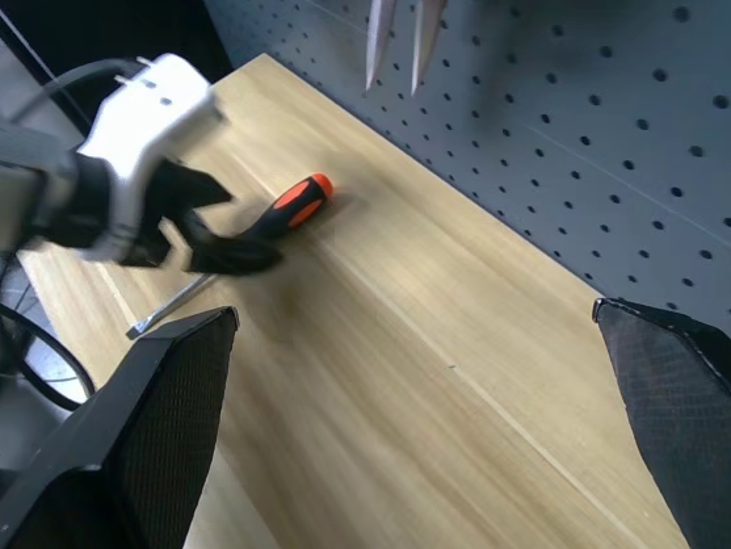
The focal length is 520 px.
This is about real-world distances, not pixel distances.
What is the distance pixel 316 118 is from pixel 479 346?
0.268m

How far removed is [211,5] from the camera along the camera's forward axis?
596mm

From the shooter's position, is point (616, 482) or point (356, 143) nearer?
point (616, 482)

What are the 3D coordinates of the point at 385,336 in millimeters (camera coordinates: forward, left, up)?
(342, -13, -41)

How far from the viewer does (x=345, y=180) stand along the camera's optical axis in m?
0.426

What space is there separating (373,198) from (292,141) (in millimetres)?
111

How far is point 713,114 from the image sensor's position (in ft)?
0.637

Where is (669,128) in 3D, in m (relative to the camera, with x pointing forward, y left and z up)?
(0.213, -0.127, 0.061)

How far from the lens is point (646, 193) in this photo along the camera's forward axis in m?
0.246

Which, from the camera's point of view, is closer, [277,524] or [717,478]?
[717,478]

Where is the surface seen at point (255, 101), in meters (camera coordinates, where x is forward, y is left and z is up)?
(0.511, 0.108, 0.170)

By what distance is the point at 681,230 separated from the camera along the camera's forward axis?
0.241 metres

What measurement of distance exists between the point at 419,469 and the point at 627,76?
0.223 meters

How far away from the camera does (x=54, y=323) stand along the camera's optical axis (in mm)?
407

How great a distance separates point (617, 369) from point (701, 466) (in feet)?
0.088

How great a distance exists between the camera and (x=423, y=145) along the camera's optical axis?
0.400 m

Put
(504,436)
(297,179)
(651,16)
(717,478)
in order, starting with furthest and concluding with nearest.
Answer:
(297,179), (504,436), (651,16), (717,478)

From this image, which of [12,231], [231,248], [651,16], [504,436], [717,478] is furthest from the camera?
[231,248]

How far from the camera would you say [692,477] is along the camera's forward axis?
74 millimetres

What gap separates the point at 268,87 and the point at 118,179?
0.920ft

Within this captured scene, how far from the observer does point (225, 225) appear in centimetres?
42.7

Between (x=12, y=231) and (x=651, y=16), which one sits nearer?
(x=651, y=16)

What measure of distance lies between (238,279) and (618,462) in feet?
0.914
